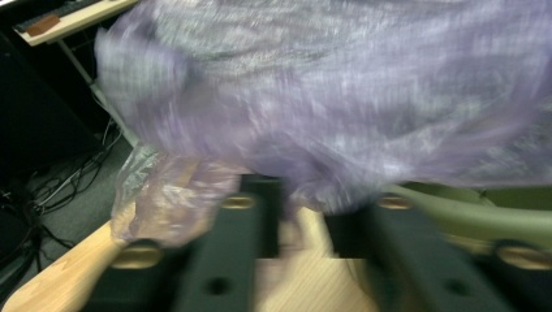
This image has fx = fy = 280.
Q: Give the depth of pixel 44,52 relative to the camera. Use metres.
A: 1.386 metres
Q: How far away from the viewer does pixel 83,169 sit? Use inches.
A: 66.2 inches
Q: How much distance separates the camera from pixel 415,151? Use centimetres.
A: 9.5 centimetres
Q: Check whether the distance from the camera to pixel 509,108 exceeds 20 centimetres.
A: No
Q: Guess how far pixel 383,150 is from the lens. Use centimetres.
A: 9.6 centimetres
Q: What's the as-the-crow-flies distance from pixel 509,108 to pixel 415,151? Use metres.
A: 0.034 metres
